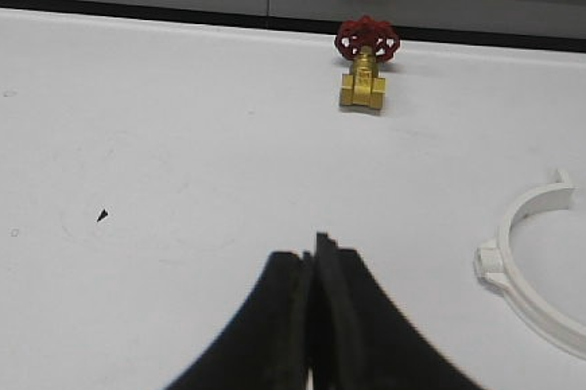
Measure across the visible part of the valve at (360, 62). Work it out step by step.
Actual size ~ 7.1 cm
Opposite edges: (349, 105), (373, 20)
Size in the image = sqrt((373 - 349)**2 + (105 - 20)**2) = 88 px
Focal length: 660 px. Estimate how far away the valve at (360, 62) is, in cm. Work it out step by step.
Distance = focal length * actual size / size in the image = 660 * 7.1 / 88 = 53.2 cm
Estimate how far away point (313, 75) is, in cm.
54.3
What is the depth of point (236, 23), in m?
0.594
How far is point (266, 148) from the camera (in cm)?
47.6
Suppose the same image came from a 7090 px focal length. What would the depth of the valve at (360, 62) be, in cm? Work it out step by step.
Distance = focal length * actual size / size in the image = 7090 * 7.1 / 88 = 572.0 cm
